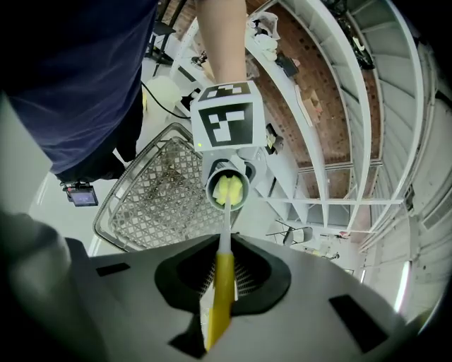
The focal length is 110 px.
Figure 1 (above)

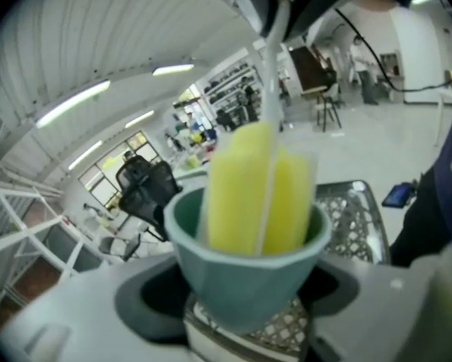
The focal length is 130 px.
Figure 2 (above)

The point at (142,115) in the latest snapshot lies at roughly 3.922m from the camera.
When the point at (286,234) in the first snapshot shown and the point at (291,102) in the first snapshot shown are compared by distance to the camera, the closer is the point at (291,102) in the first snapshot shown.
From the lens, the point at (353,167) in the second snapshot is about 1.065m away.
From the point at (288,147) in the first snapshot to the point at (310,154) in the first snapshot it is 0.807m.
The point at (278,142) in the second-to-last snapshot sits 1.059m from the camera.
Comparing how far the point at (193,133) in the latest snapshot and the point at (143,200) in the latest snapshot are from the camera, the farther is the point at (193,133) in the latest snapshot.
